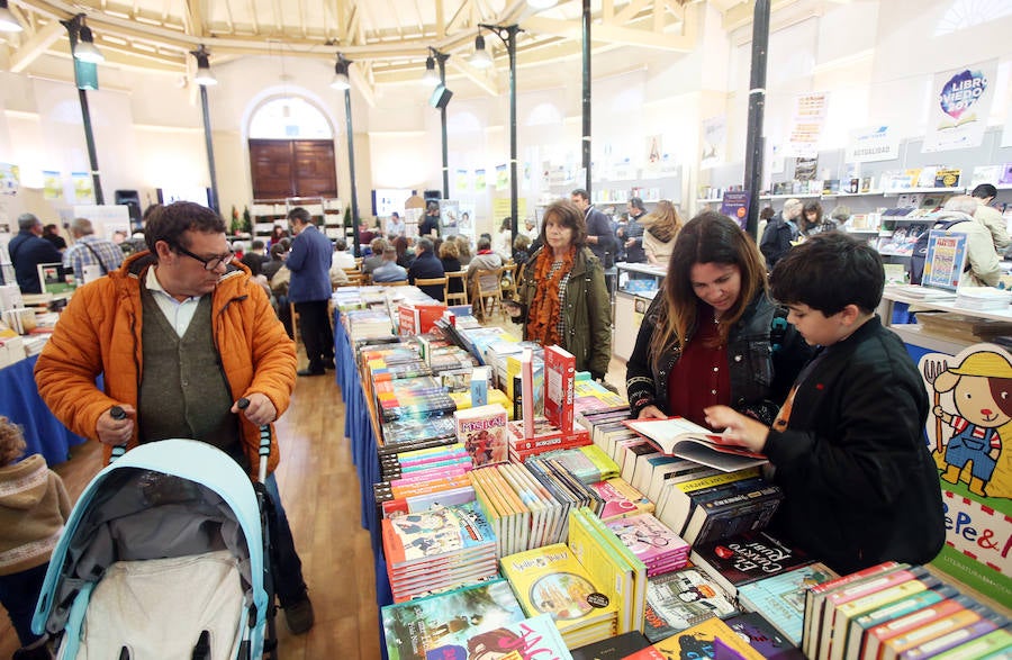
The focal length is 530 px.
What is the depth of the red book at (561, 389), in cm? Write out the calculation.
Edge pixels: (559, 346), (558, 430)
Real span ≈ 29.8 cm
Apparent span = √((559 − 558)² + (430 − 346)²) = 84 px
Distance from the camera = focal length × real span / apparent span = 530 × 29.8 / 84 = 188.0 cm
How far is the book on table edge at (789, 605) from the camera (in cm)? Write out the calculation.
Edge pixels: (738, 588), (802, 634)
Real span ≈ 18.3 cm
Apparent span = √((802 − 738)² + (634 − 588)²) = 79 px
Distance from the camera = focal length × real span / apparent span = 530 × 18.3 / 79 = 122.8 cm
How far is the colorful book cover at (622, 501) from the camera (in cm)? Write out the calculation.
Edge pixels: (599, 514), (654, 506)
Real span ≈ 16.1 cm
Apparent span = √((654 − 599)² + (514 − 506)²) = 56 px
Distance from the camera = focal length × real span / apparent span = 530 × 16.1 / 56 = 152.4 cm
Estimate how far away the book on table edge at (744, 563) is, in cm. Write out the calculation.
Edge pixels: (691, 553), (812, 563)
Real span ≈ 31.2 cm
Apparent span = √((812 − 691)² + (563 − 553)²) = 121 px
Distance from the camera = focal length × real span / apparent span = 530 × 31.2 / 121 = 136.7 cm
